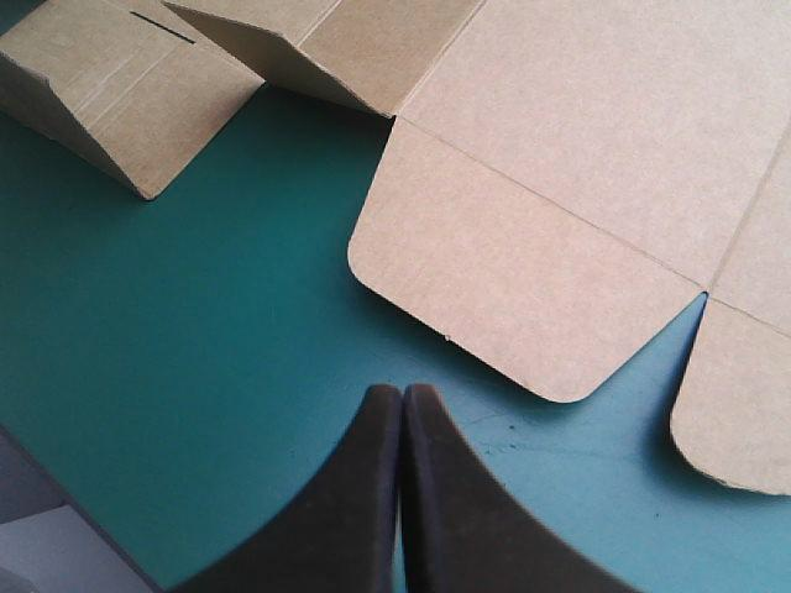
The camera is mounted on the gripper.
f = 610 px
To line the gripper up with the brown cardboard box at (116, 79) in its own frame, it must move five centimetres up.
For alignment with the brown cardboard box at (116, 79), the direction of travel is left.
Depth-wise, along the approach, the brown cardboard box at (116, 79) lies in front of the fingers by twenty-nine centimetres.
